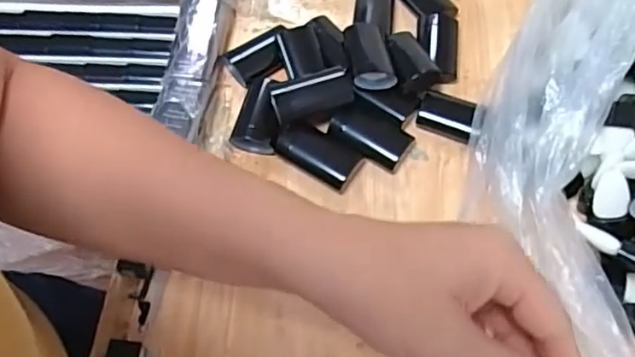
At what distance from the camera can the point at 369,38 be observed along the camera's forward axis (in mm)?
490

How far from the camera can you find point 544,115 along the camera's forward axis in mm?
403

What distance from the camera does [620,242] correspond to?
0.396 meters

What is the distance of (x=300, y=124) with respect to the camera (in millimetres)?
458

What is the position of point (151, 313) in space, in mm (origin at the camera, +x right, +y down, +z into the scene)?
(-107, 84, 413)

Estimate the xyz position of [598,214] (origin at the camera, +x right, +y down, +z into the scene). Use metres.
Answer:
(0.187, 0.022, 0.422)

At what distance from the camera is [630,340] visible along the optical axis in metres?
0.383

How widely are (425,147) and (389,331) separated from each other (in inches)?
8.82

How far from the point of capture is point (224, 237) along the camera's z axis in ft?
0.952

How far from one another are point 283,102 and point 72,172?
0.603ft

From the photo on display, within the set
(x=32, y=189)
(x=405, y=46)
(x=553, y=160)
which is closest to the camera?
(x=32, y=189)

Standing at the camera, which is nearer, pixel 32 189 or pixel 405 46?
pixel 32 189

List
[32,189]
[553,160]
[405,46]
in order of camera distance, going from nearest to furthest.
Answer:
[32,189], [553,160], [405,46]

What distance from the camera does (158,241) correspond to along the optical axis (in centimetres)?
31.4

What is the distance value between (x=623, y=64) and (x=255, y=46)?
273 mm

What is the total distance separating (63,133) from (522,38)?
320 millimetres

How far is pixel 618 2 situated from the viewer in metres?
0.411

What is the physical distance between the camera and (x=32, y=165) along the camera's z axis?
30.9 centimetres

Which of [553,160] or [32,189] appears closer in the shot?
[32,189]

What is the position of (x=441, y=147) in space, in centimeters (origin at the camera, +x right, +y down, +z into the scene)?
(9.3, -2.5, 46.8)

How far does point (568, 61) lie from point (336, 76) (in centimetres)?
16.6

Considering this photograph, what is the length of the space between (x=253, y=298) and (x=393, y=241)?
0.554 feet
